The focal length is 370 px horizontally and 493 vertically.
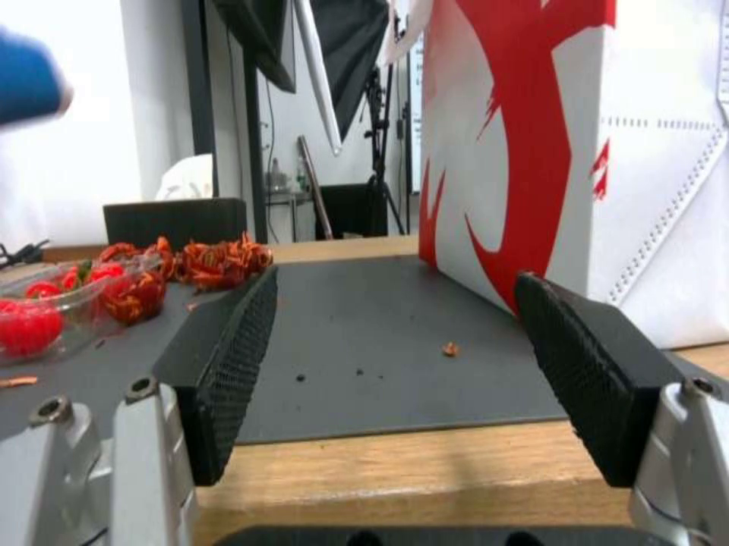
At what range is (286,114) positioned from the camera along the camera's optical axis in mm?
2657

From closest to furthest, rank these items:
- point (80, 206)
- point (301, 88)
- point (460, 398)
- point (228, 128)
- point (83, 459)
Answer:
1. point (83, 459)
2. point (460, 398)
3. point (80, 206)
4. point (228, 128)
5. point (301, 88)

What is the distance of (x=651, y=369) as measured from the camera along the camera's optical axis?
86 mm

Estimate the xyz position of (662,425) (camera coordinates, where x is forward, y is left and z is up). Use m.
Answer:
(0.079, -0.064, -0.025)

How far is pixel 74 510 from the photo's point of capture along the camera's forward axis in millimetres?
78

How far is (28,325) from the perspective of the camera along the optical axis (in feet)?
0.78

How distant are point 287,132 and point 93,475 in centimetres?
276.3

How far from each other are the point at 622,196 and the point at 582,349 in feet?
0.42

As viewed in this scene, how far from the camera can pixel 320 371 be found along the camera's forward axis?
0.20 meters

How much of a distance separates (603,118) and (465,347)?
4.56 inches

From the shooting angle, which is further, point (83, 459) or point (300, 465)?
point (300, 465)

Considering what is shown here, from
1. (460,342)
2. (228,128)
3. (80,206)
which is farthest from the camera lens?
(228,128)

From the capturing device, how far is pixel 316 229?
261.5 cm

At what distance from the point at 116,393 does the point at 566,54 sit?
0.960ft

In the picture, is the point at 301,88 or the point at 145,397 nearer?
the point at 145,397

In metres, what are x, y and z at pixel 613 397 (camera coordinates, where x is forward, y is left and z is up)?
(0.087, -0.059, -0.022)

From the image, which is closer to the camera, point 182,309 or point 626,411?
point 626,411

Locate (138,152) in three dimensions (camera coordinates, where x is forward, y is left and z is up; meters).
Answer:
(0.765, 0.480, 0.192)

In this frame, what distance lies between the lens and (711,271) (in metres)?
0.20

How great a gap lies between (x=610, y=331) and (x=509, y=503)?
0.05 meters

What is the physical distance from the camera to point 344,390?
178 mm

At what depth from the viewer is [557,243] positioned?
214 mm

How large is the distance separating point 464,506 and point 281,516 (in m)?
0.06
